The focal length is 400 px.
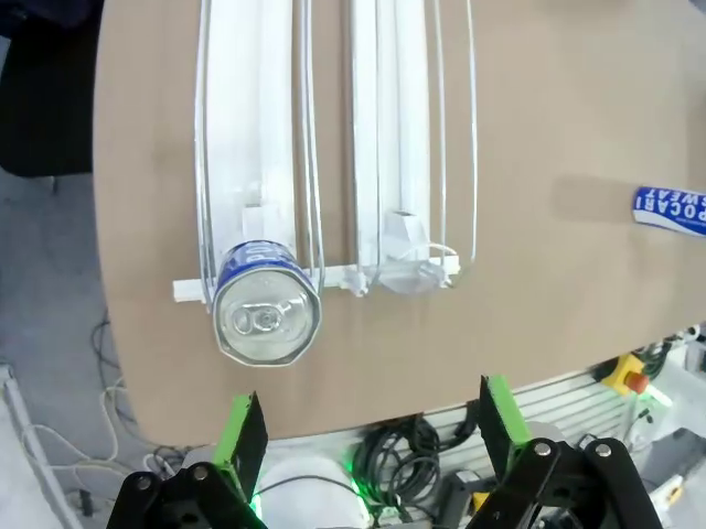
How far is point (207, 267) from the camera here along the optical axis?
0.301m

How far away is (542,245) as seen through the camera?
1.276ft

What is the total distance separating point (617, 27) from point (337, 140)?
1.331 feet

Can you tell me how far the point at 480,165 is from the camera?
0.346 m

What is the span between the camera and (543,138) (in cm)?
35.8

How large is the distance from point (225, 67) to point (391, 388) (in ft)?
1.050

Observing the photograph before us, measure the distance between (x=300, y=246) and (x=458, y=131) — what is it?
173 millimetres

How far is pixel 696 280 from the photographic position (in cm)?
51.5

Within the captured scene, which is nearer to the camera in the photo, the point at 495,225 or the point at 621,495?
the point at 621,495

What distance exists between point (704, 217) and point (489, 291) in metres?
0.278

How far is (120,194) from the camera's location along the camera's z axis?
267 millimetres

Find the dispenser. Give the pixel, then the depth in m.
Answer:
(382, 132), 0.308 m

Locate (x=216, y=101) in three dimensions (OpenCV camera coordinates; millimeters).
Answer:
(-109, -139, 266)

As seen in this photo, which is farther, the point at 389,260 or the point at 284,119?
the point at 389,260

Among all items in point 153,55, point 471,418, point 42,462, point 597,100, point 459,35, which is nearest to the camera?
point 153,55

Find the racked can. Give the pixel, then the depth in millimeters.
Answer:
[268, 321], 183 millimeters

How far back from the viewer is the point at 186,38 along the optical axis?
249mm

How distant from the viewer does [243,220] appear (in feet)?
0.967

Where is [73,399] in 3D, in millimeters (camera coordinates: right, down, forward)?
(-1016, 404, 1113)
